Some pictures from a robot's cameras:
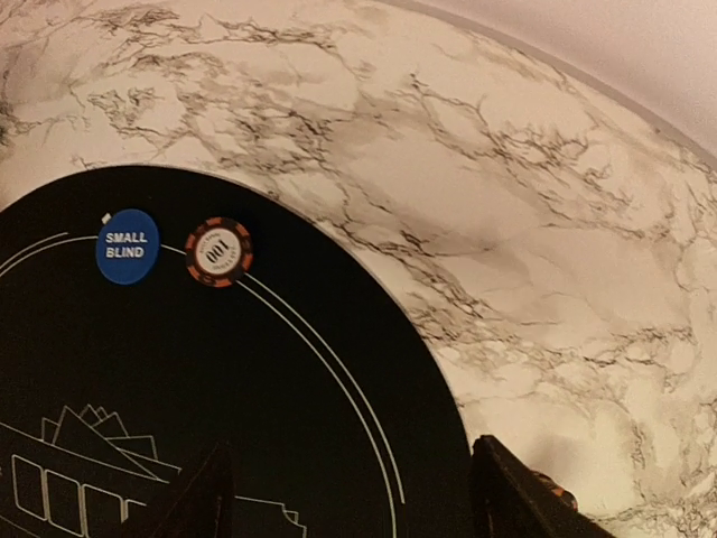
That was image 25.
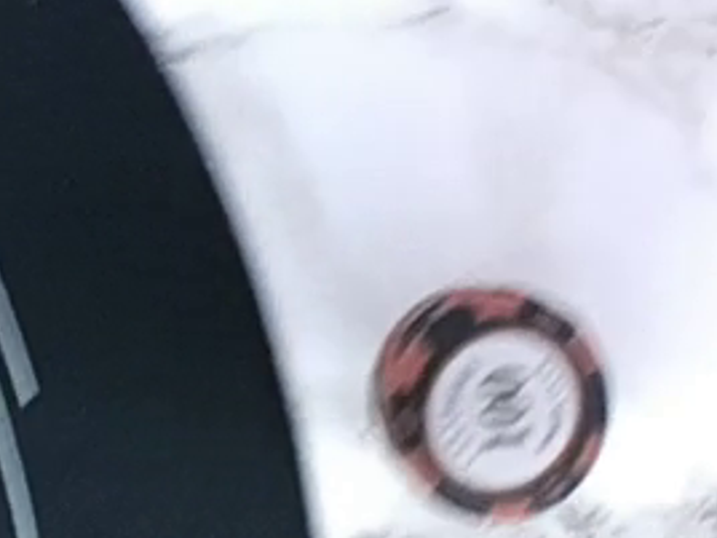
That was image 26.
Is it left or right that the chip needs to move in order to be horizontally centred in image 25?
Right
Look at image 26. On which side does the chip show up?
Right
